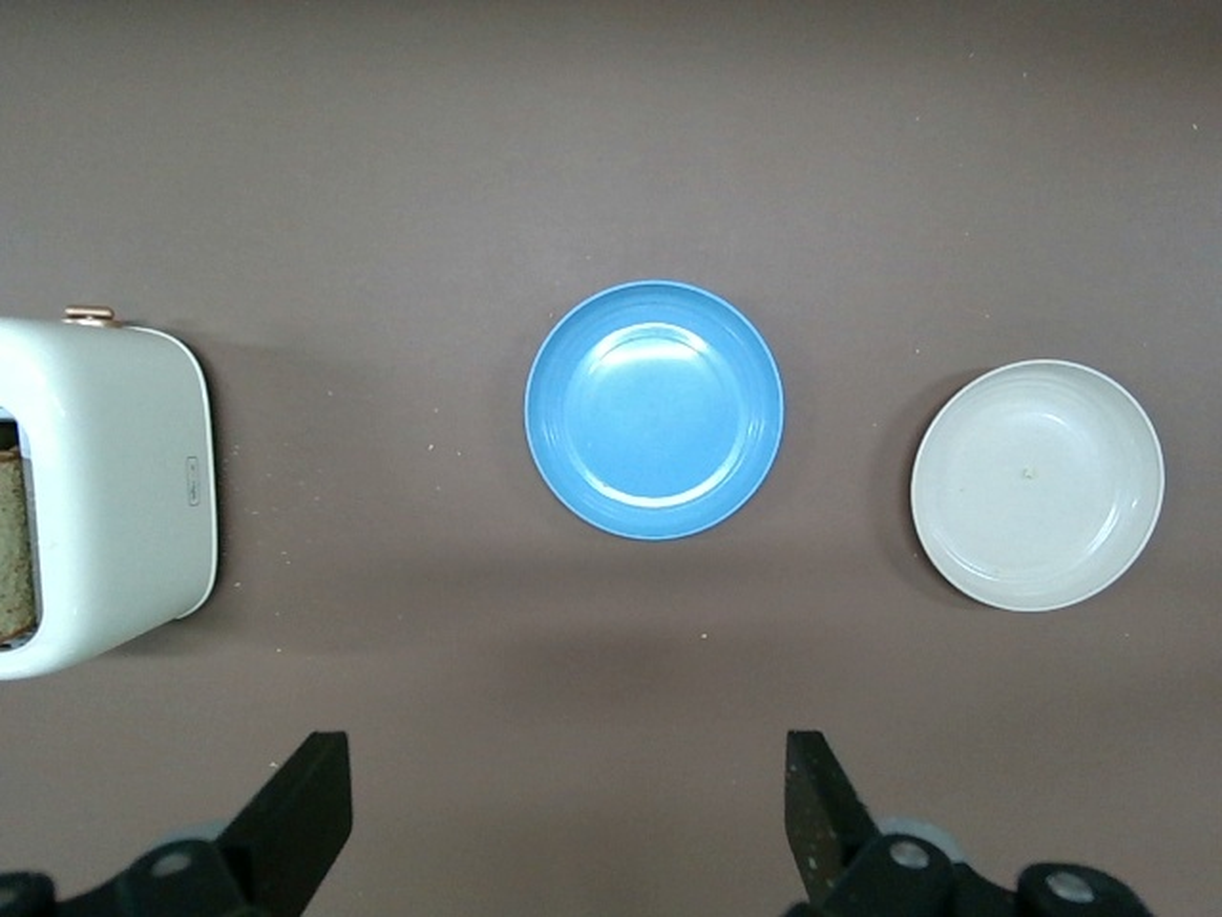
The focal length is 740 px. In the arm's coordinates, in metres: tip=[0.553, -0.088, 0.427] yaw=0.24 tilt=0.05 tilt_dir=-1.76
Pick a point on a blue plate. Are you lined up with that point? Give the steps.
Blue plate: at (655, 411)
Where the gripper would land: (615, 474)
Error right in the image ≈ 0.033 m
Error up in the image ≈ 0.050 m
Image right, in the arm's axes = (cos(yaw), sin(yaw)) = (cos(0.24), sin(0.24)) = (0.971, 0.238)
Image up, in the arm's axes = (-sin(yaw), cos(yaw)) = (-0.238, 0.971)
Move = error right * image right + error up * image up = 0.033 * (0.971, 0.238) + 0.050 * (-0.238, 0.971) = (0.020, 0.056) m
Target = tip + move = (0.553, -0.088) + (0.020, 0.056) = (0.573, -0.032) m
Length of the move = sqrt(0.020^2 + 0.056^2) = 0.059 m
Lined up (within 0.02 m)? 0.059 >= 0.02, so no
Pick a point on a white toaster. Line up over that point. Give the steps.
White toaster: at (107, 497)
Where the gripper would land: (615, 474)
Error right in the image ≈ -0.319 m
Error up in the image ≈ 0.009 m (measured in the arm's xy plane; from this camera angle, the point appears below the landing spot)
Image right, in the arm's axes = (cos(yaw), sin(yaw)) = (cos(0.24), sin(0.24)) = (0.971, 0.238)
Image up, in the arm's axes = (-sin(yaw), cos(yaw)) = (-0.238, 0.971)
Move = error right * image right + error up * image up = -0.319 * (0.971, 0.238) + 0.009 * (-0.238, 0.971) = (-0.312, -0.067) m
Target = tip + move = (0.553, -0.088) + (-0.312, -0.067) = (0.241, -0.155) m
Length of the move = sqrt((-0.312)^2 + (-0.067)^2) = 0.319 m
Lined up before moving (within 0.02 m)? 0.319 >= 0.02, so no
